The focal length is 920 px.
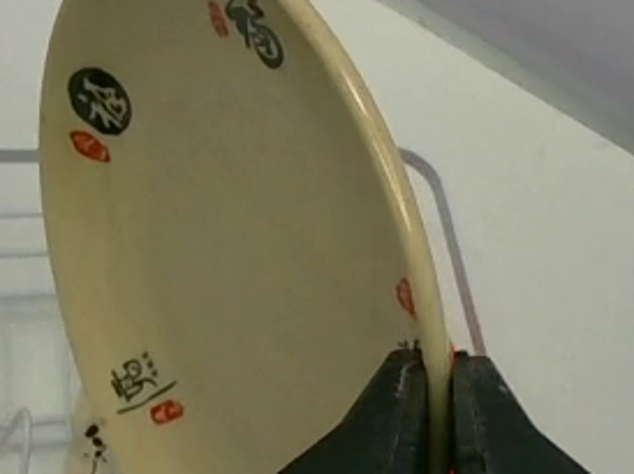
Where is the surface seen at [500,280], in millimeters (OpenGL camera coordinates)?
(107, -25, -519)

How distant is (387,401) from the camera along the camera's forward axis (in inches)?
4.67

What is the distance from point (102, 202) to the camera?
21.9 centimetres

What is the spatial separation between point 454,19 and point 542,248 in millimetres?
180

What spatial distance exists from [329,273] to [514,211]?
39.9 centimetres

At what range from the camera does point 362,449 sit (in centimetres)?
10.0

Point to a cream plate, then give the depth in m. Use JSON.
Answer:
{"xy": [214, 227], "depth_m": 0.193}

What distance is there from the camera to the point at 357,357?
166mm

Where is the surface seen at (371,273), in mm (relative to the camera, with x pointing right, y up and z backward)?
(10, -6, -156)

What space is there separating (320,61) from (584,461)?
38.9cm

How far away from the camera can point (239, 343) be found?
0.647ft

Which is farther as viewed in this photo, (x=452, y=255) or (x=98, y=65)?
(x=452, y=255)

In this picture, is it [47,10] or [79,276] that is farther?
[47,10]

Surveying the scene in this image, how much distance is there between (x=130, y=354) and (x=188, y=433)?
2.4cm

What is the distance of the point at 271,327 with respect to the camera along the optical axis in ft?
0.61

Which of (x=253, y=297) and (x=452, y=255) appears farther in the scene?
(x=452, y=255)

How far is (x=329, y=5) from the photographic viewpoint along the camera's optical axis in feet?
1.94

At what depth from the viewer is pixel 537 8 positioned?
1.950 ft
